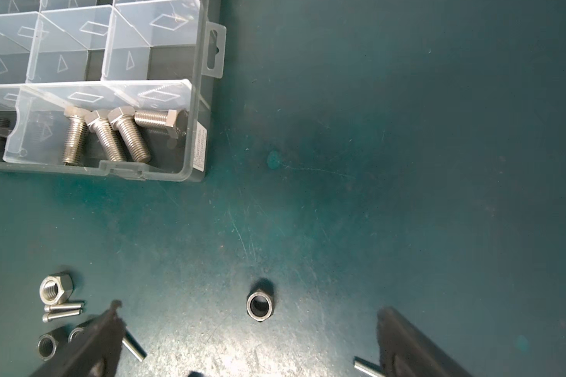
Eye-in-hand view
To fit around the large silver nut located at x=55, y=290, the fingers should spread 1.2 in.
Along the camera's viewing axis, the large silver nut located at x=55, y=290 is 9.8 in out.
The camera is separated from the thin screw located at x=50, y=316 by 9.5 in.
